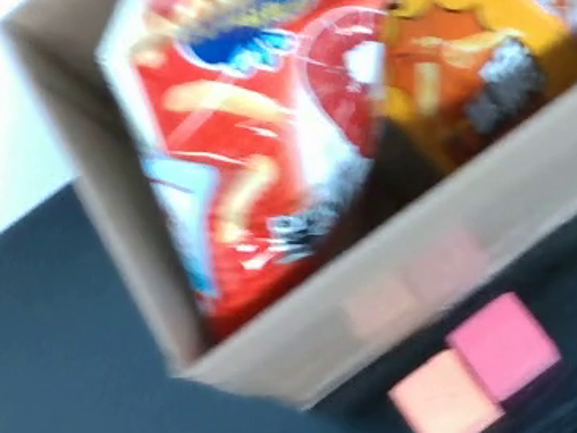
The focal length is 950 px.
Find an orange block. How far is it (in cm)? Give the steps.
Position in the image: (446, 406)
Endpoints: (412, 428), (474, 381)
Apparent size = √((474 - 412)² + (428 - 381)²) = 78 px
Physical size ≈ 3.8 cm
Depth = focal length · physical size / apparent size = 950 · 3.8 / 78 = 46.3 cm
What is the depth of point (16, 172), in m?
0.583
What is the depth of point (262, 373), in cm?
41.9
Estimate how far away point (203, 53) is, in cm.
36.6
